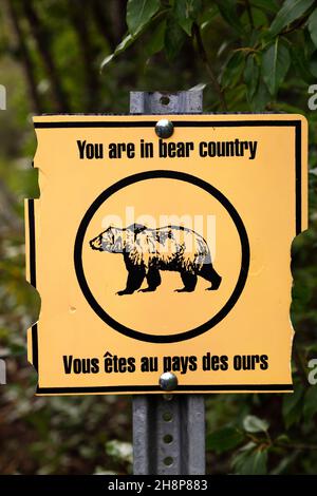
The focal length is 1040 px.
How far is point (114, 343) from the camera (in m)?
1.102
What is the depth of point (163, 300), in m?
1.101
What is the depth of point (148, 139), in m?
1.099
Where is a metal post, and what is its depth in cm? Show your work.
Location: (168, 414)
Endpoints: (165, 94), (168, 474)
Size in pixels = √((168 - 165)² + (474 - 94)²) = 380 px
Real size ≈ 41.0 cm
Depth = focal length × real size / size in pixels = 1040 × 41.0 / 380 = 112.2 cm
